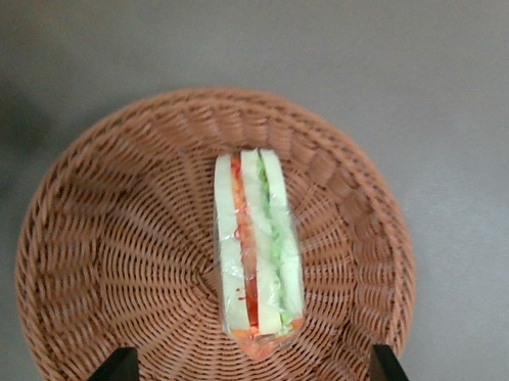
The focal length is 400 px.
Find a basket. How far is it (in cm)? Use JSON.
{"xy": [104, 238], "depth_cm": 32.7}
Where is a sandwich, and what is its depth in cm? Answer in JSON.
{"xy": [257, 253], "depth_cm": 24.9}
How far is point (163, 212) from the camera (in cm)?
32.6
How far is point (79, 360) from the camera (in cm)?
31.2
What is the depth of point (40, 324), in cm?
29.5
